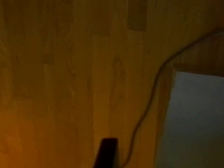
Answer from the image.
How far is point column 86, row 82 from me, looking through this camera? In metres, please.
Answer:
Maybe 1.20 meters.
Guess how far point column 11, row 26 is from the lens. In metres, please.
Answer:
The depth is 1.18 meters.
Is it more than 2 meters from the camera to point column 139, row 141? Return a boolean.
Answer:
false
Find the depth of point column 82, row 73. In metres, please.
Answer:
About 1.19 meters from the camera.
